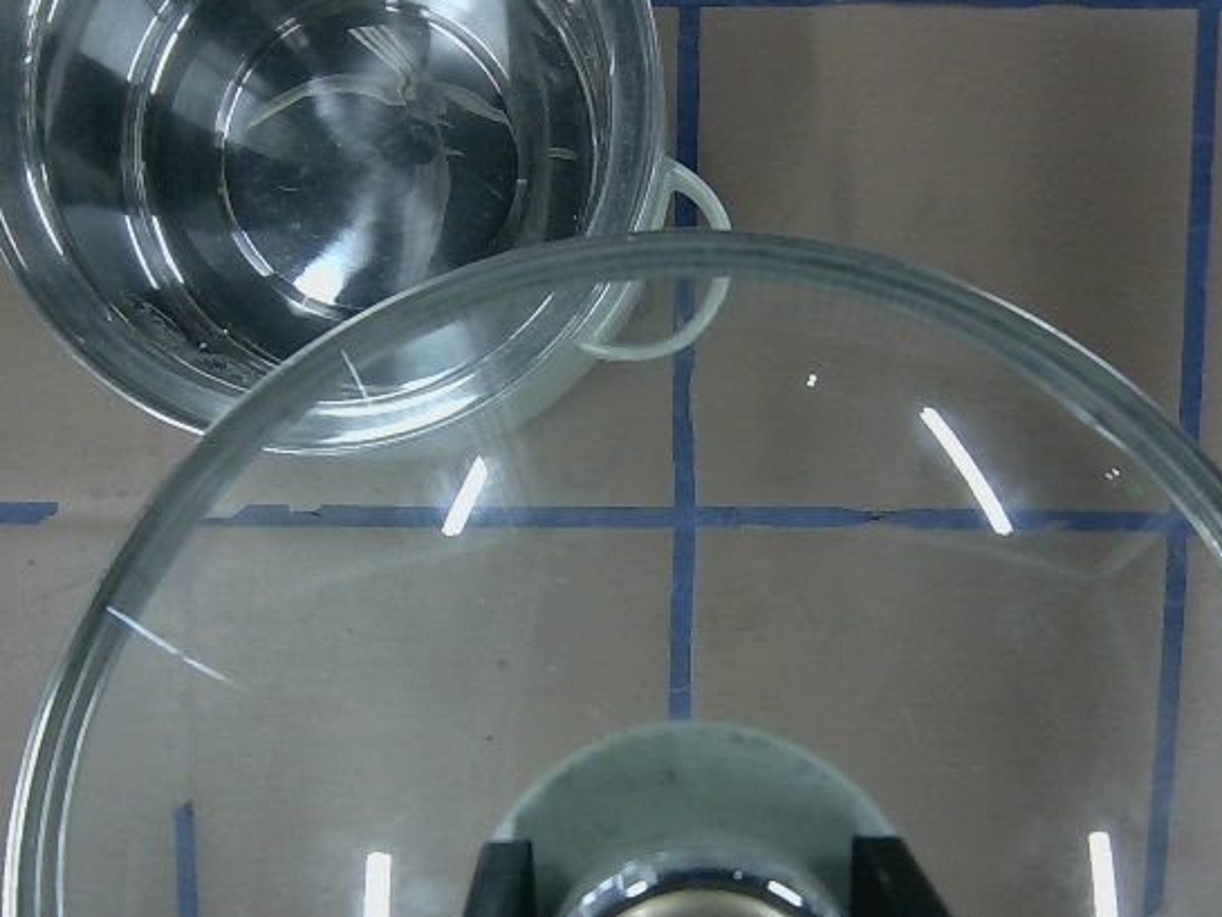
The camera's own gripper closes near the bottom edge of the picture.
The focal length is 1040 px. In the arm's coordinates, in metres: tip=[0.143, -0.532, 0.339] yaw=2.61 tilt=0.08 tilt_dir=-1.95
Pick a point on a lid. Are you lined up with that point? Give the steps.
Lid: at (882, 530)
Where the gripper would land: (691, 895)
Gap right in the picture ≈ 0.110 m
Gap up in the picture ≈ 0.039 m
Picture right, in the arm's axes = (cos(yaw), sin(yaw)) = (cos(2.61), sin(2.61)) = (-0.862, 0.507)
Picture up, in the arm's axes = (-sin(yaw), cos(yaw)) = (-0.507, -0.862)
Move = gap right * picture right + gap up * picture up = 0.110 * (-0.862, 0.507) + 0.039 * (-0.507, -0.862) = (-0.115, 0.022) m
Target = tip + move = (0.143, -0.532) + (-0.115, 0.022) = (0.028, -0.510) m
Length of the move = sqrt((-0.115)^2 + 0.022^2) = 0.117 m
Lined up (within 0.02 m)? 0.117 >= 0.02, so no
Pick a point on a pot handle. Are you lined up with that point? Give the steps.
Pot handle: at (682, 182)
Where the gripper would land: (691, 895)
Gap right in the picture ≈ 0.012 m
Gap up in the picture ≈ 0.169 m
Picture right, in the arm's axes = (cos(yaw), sin(yaw)) = (cos(2.61), sin(2.61)) = (-0.862, 0.507)
Picture up, in the arm's axes = (-sin(yaw), cos(yaw)) = (-0.507, -0.862)
Move = gap right * picture right + gap up * picture up = 0.012 * (-0.862, 0.507) + 0.169 * (-0.507, -0.862) = (-0.096, -0.140) m
Target = tip + move = (0.143, -0.532) + (-0.096, -0.140) = (0.047, -0.672) m
Length of the move = sqrt((-0.096)^2 + (-0.140)^2) = 0.170 m
Lined up (within 0.02 m)? 0.170 >= 0.02, so no
